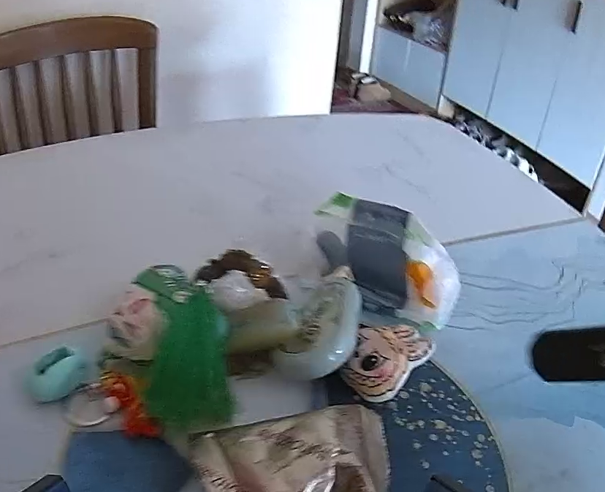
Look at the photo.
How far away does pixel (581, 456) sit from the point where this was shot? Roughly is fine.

About 0.29 metres

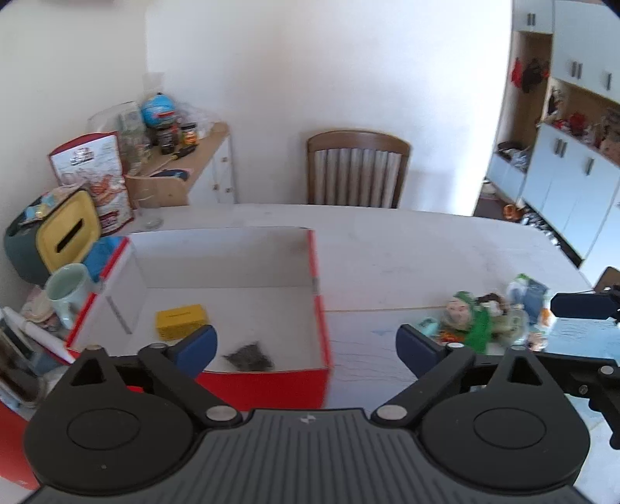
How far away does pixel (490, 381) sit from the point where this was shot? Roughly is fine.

About 0.06 metres

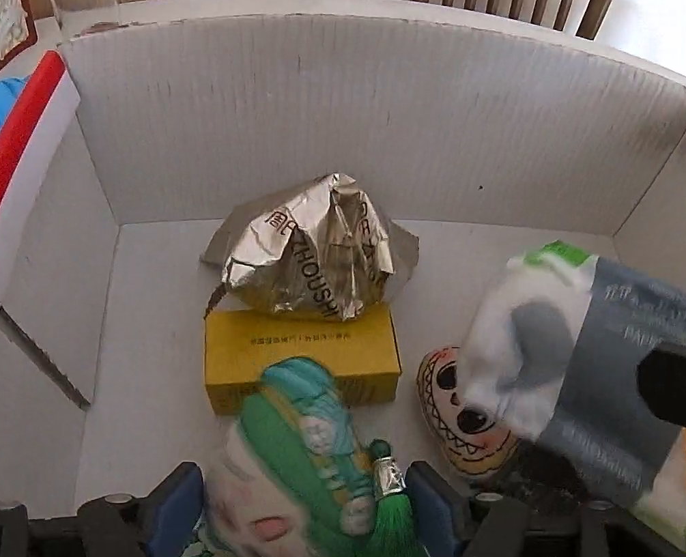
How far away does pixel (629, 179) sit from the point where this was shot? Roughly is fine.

About 0.23 metres

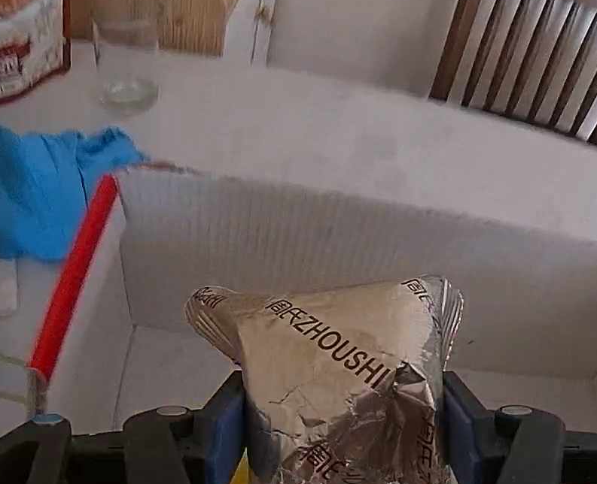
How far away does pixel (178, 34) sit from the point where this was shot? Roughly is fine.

About 0.48 metres

